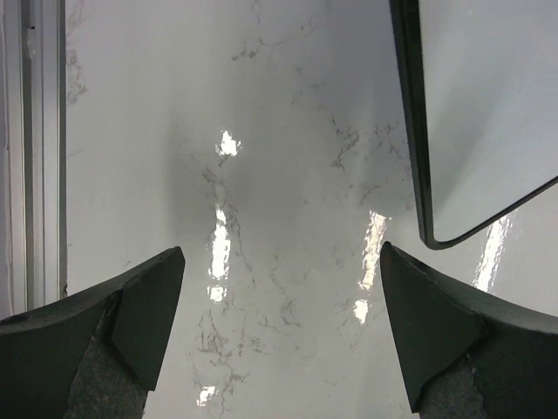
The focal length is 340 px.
How far is the point at (x=436, y=51) to the spot at (x=35, y=147)? Roughly is fine. Answer: approximately 23 cm
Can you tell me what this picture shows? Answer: A gripper's two dark fingers are over a glossy, pale marble-look surface, with part of a dark-edged, rounded-corner object at the upper right and silvery metal strips along the left.
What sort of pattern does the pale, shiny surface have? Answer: Grey marble-like veins
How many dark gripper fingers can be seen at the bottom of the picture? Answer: There are two dark gripper fingers.
